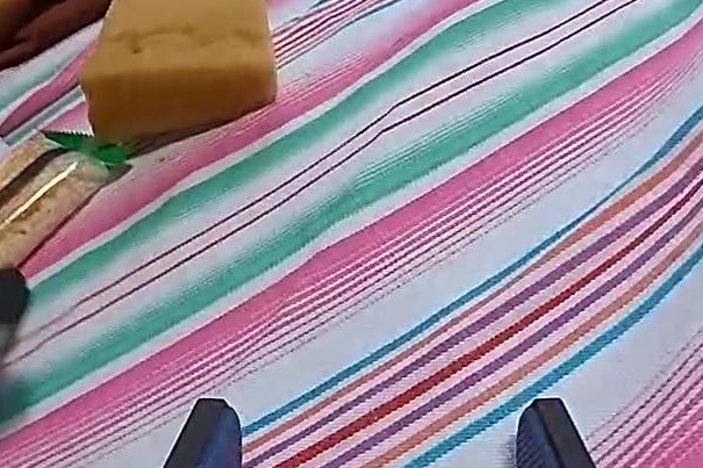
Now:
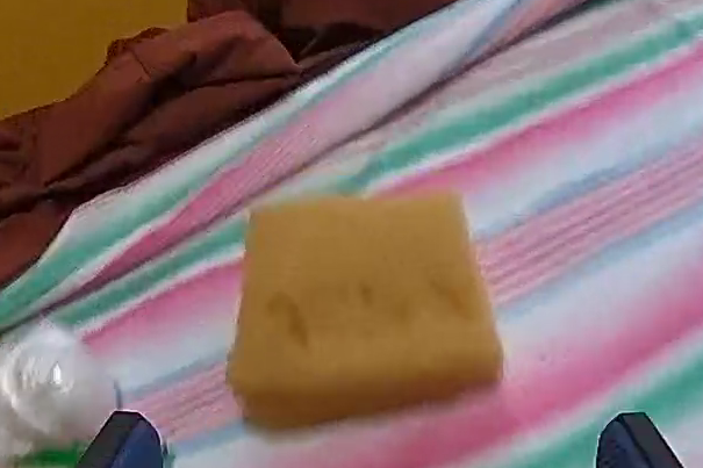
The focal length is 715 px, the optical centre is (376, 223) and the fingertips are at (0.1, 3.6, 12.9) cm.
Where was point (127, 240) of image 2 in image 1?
[18, 101]
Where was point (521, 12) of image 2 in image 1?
out of view
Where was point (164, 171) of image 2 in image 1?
[47, 53]
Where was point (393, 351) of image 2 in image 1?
[200, 59]
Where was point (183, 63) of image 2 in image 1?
out of view
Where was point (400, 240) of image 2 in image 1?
[214, 7]
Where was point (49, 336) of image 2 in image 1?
out of view
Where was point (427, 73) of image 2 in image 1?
out of view
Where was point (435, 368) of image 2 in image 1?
[228, 70]
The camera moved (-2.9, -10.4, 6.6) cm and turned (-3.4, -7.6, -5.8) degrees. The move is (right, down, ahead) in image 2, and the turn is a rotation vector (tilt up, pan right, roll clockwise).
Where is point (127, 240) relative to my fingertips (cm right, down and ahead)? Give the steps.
Match in image 1: (18, 101)
Lens distortion: too large to triangulate
Depth ≈ 27.3 cm
Right of the camera ≈ -9.9 cm
Down from the camera ≈ 0.7 cm
Offset = (right, down, depth) - fingertips = (-9.9, 0.7, 27.3) - (0.1, 3.6, 12.9) = (-10.0, -2.9, 14.4) cm
Would closing now pinch that exact spot? no
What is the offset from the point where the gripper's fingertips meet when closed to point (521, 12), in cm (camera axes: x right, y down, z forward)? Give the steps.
Match in image 1: out of view, so can't triangulate
Depth ≈ 27.4 cm
Right of the camera ≈ 5.8 cm
Down from the camera ≈ -8.5 cm
Offset = (right, down, depth) - fingertips = (5.8, -8.5, 27.4) - (0.1, 3.6, 12.9) = (5.7, -12.1, 14.5) cm
Would closing now pinch that exact spot? no
